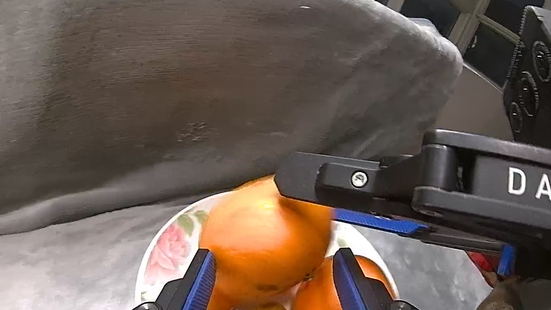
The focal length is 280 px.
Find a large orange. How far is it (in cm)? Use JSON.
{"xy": [267, 240], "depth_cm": 12.0}
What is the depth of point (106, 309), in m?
0.14
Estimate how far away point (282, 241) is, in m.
0.12
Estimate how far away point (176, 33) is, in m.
0.14
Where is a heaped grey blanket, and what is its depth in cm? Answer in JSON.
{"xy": [87, 74], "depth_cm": 12.1}
